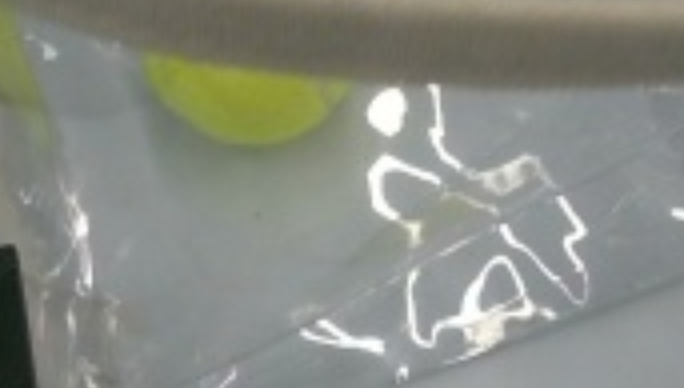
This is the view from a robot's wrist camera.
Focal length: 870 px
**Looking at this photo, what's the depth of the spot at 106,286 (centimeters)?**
~27.8 cm

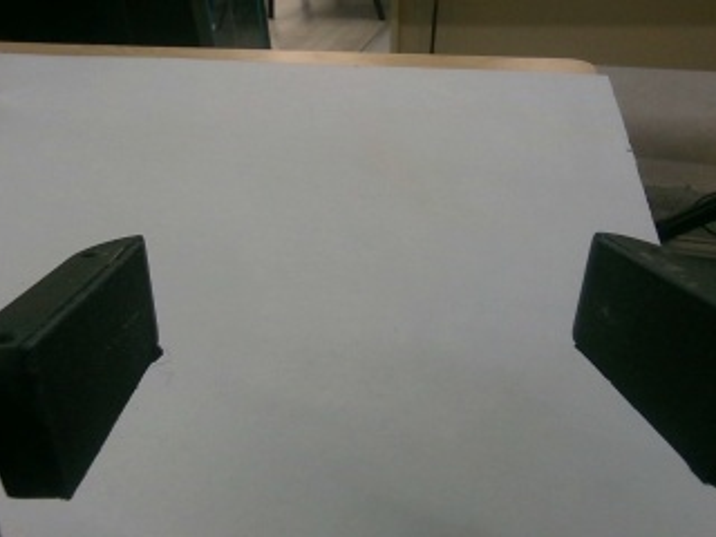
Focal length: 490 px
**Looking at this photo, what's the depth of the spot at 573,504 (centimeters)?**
~13.6 cm

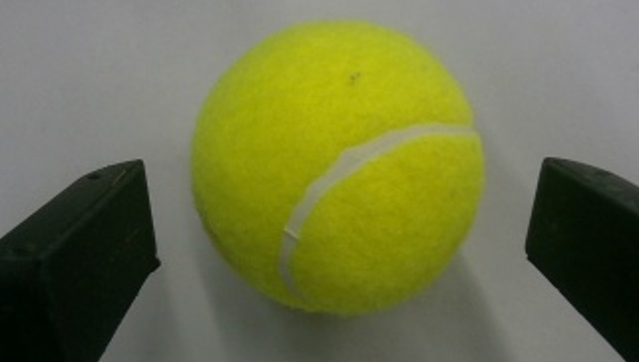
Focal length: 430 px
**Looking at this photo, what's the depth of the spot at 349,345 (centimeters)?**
~12.3 cm

